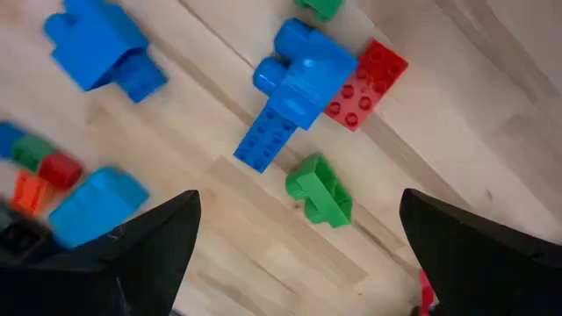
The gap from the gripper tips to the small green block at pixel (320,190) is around 5.4 inches.
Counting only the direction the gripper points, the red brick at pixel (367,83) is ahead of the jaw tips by 4.6 inches.
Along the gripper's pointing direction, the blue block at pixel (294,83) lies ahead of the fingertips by 4.6 inches.
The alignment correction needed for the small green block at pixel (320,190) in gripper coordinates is 0.9 inches right and 2.2 inches down.
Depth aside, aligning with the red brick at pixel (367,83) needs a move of 2.1 inches right and 1.2 inches up.
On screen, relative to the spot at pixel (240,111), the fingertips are lower.
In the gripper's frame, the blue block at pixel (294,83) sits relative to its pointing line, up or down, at 1.2 inches up.
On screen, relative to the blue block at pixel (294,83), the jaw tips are lower.
